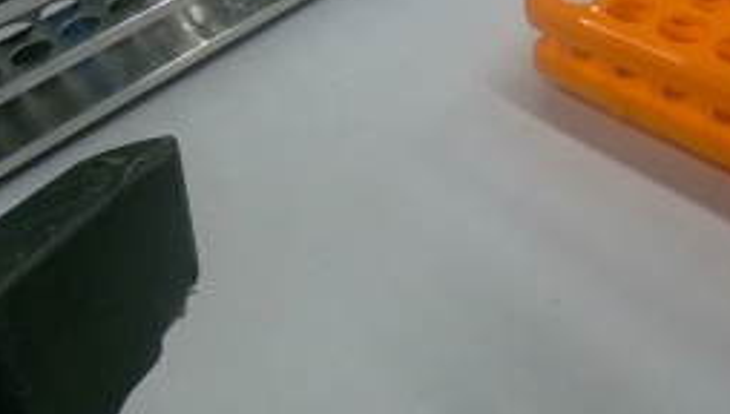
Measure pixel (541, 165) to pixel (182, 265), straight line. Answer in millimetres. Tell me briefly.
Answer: Pixel (182, 265) lies at a distance from pixel (541, 165) of about 185 mm.
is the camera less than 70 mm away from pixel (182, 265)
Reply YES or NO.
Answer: NO
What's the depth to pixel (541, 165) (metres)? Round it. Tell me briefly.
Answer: From the lens, pixel (541, 165) is about 0.25 m away.
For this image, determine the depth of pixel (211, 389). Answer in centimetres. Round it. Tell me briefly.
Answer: The z-distance from the camera to pixel (211, 389) is 22 cm.
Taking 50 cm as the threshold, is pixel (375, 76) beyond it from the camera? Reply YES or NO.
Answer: NO
